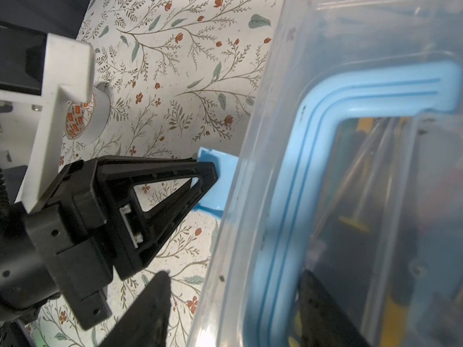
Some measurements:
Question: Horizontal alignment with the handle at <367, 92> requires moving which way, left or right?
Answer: right

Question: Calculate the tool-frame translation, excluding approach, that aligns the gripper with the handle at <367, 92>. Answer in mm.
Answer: 50 mm to the right, 65 mm up

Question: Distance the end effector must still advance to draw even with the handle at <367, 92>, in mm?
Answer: 25 mm

